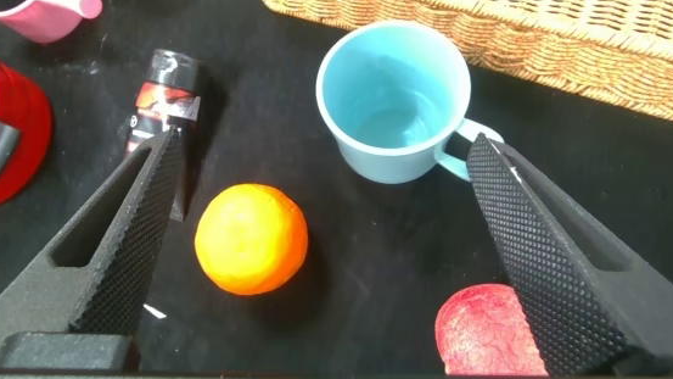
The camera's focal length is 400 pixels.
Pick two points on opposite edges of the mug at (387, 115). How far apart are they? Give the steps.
Real size ≈ 7.4 cm
Edges: (337, 140), (469, 77)
Apparent size = √((469 - 337)² + (140 - 77)²) = 146 px
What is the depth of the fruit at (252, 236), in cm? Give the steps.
Real size ≈ 6.7 cm
Edges: (211, 278), (289, 200)
Apparent size = √((289 - 211)² + (278 - 200)²) = 110 px
Distance = focal length · real size / apparent size = 400 · 6.7 / 110 = 24.4 cm
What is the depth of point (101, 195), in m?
0.097
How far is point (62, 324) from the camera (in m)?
0.069
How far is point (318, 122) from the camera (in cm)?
31.7
